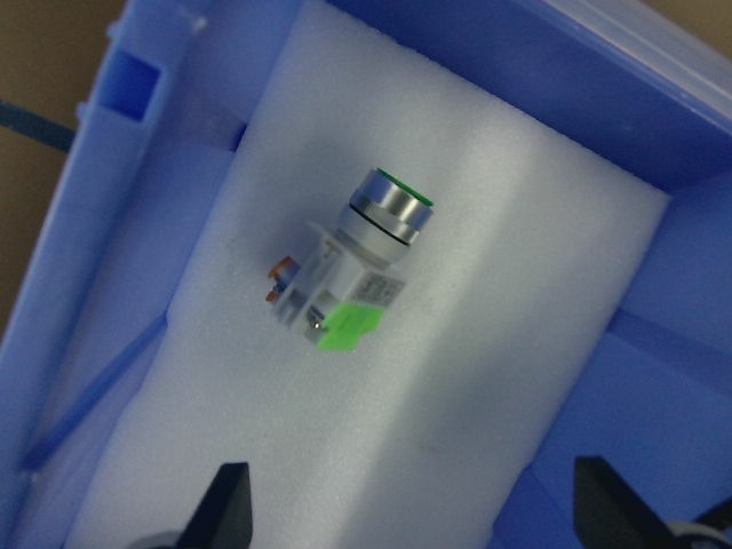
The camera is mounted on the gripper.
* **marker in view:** No.
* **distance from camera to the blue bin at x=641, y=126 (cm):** 20.9
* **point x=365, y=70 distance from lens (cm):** 22.2
